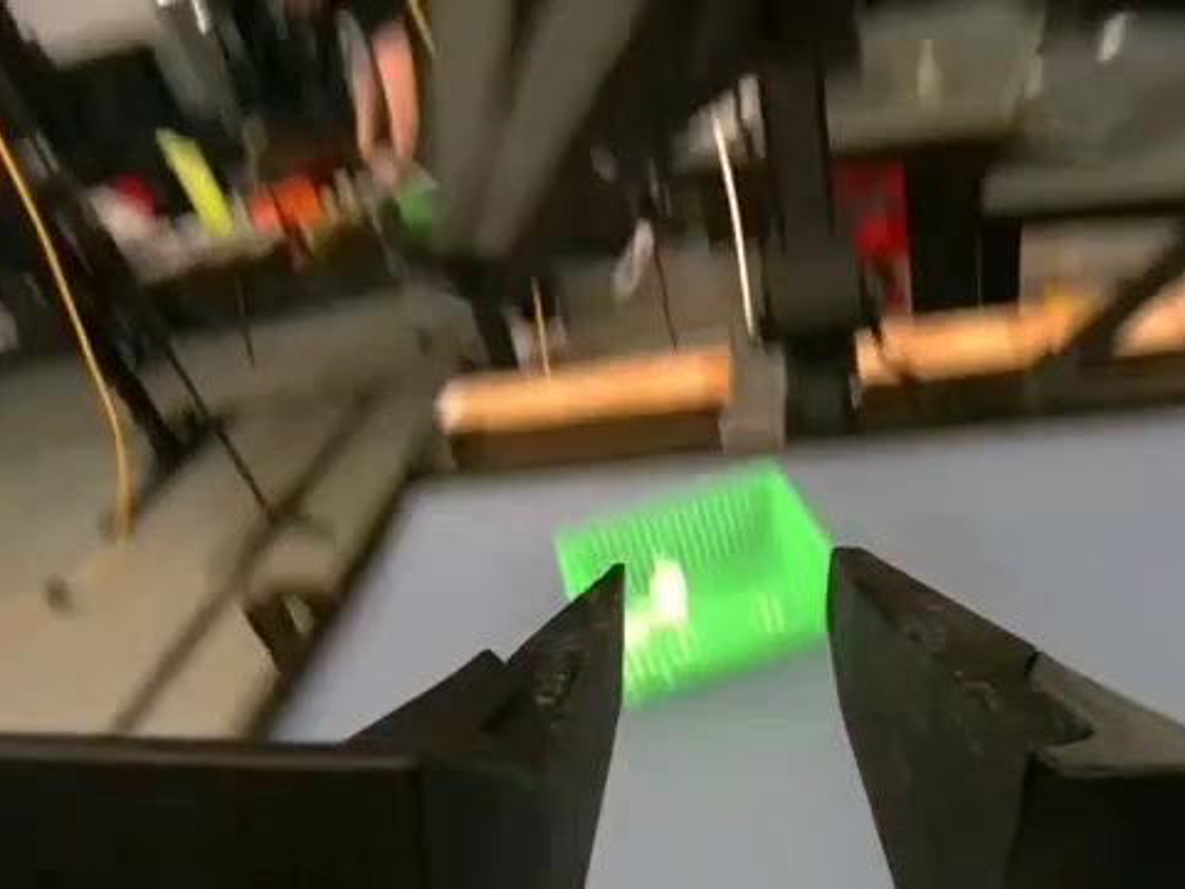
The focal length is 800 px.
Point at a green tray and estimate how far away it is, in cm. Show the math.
Location: (724, 546)
Edge pixels: (674, 499), (733, 670)
Size in pixels = √((733 - 674)² + (670 - 499)²) = 181 px
True size ≈ 11.5 cm
Distance = focal length · true size / size in pixels = 800 · 11.5 / 181 = 50.8 cm
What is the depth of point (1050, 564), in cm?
47.0
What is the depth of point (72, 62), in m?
2.805
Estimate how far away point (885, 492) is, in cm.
55.7
